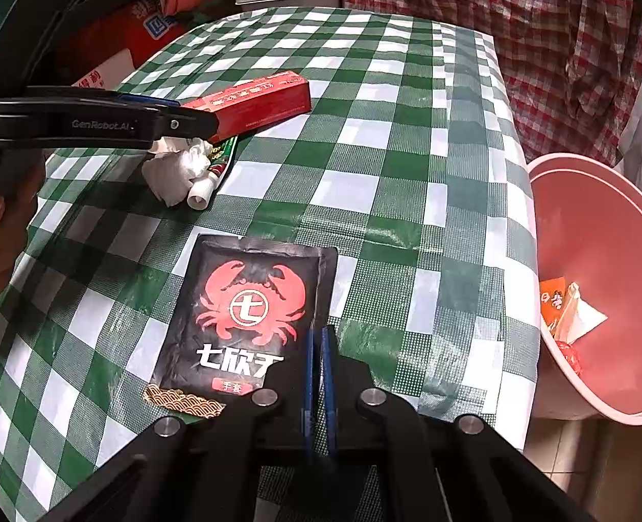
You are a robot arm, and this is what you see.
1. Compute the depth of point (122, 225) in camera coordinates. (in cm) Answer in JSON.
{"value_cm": 17.7}
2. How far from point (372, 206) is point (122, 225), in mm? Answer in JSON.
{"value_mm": 159}
